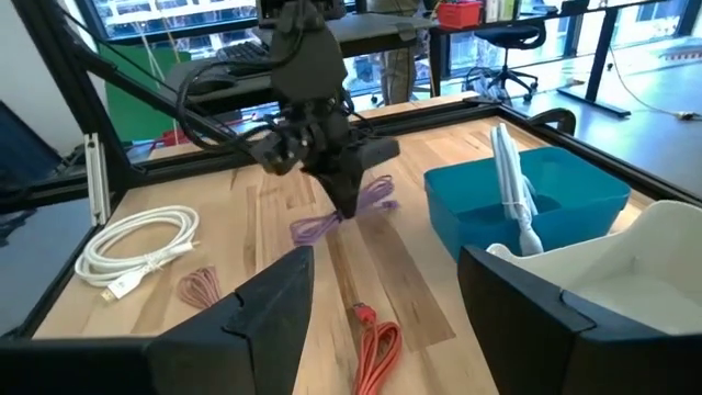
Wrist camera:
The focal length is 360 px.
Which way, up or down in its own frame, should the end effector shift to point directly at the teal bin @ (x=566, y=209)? down
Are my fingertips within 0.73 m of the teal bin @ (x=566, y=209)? yes
